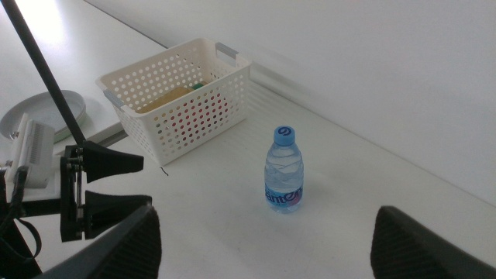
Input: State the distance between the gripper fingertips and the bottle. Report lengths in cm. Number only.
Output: 41.2
